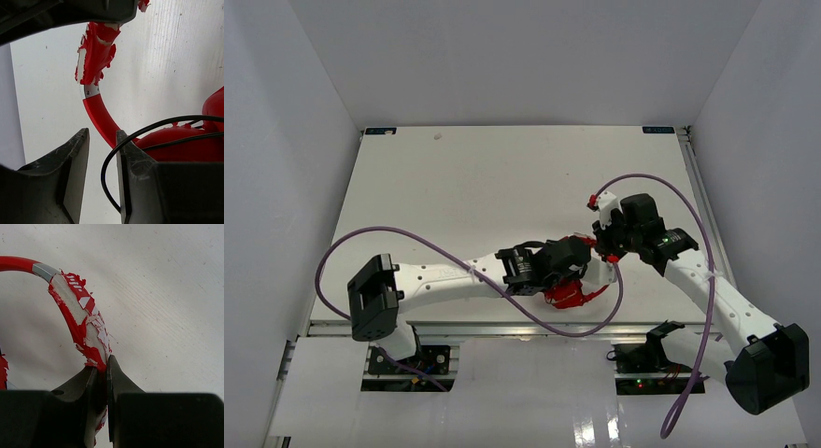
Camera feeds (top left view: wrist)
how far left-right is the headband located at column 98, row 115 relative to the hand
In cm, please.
0.5 cm to the left
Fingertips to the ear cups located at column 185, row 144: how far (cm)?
~6.1 cm
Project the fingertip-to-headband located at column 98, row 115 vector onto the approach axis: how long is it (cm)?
~3.0 cm
